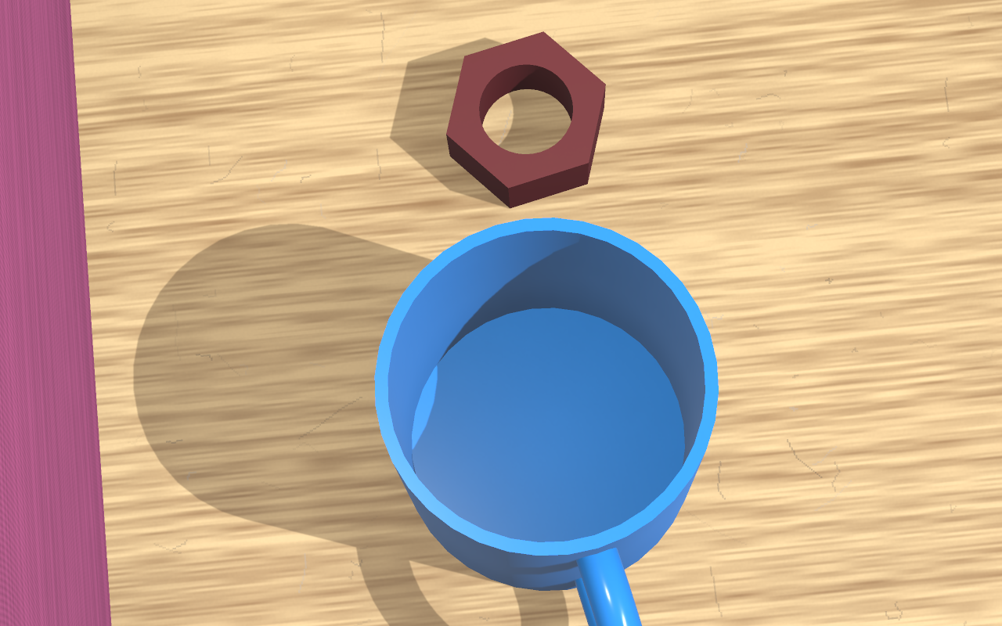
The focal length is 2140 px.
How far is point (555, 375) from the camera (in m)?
0.57
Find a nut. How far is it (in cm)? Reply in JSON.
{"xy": [510, 75], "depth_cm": 57.5}
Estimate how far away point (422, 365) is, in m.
0.55
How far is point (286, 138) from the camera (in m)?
0.59
